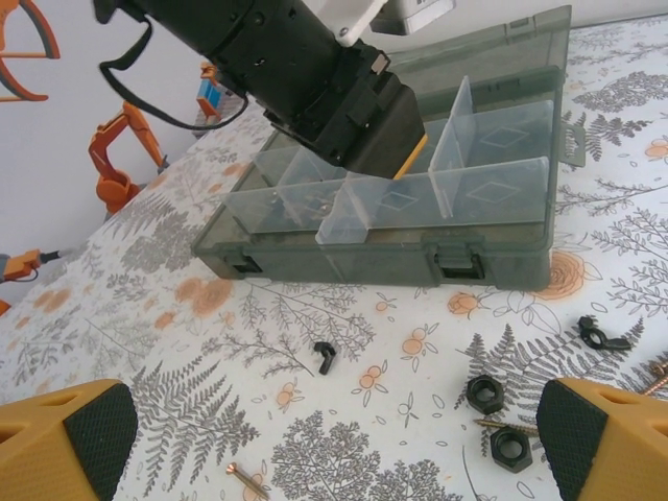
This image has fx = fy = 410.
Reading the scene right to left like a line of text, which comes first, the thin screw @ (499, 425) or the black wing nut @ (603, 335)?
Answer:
the black wing nut
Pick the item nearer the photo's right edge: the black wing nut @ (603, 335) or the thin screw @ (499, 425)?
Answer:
the black wing nut
